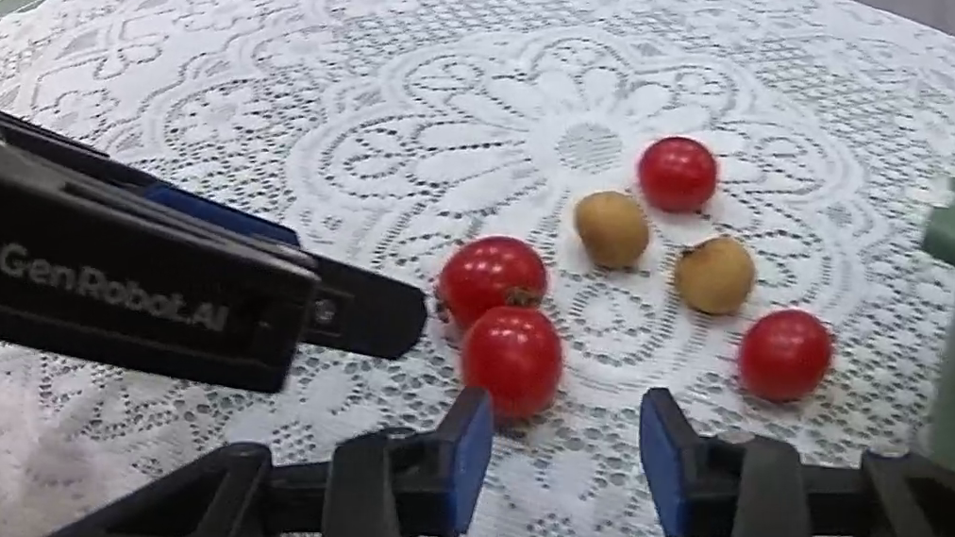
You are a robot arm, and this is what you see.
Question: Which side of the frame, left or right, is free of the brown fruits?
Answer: Left.

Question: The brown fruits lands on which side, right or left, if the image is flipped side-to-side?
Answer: Left.

